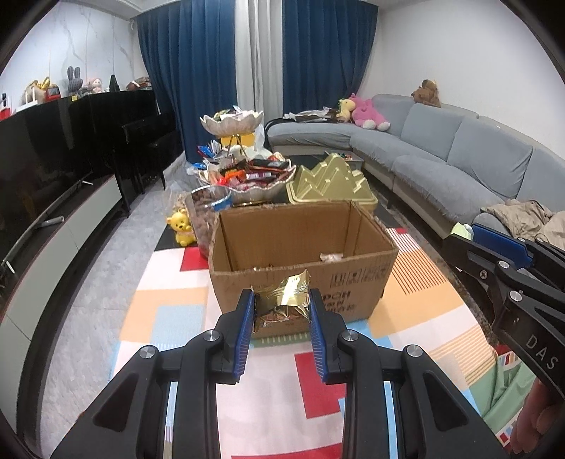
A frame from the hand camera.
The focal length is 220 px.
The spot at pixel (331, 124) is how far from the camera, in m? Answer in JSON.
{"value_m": 1.871}

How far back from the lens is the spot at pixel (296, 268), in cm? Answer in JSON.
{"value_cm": 22.7}

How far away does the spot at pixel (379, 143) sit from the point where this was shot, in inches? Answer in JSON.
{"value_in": 54.7}

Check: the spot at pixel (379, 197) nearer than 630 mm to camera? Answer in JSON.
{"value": false}

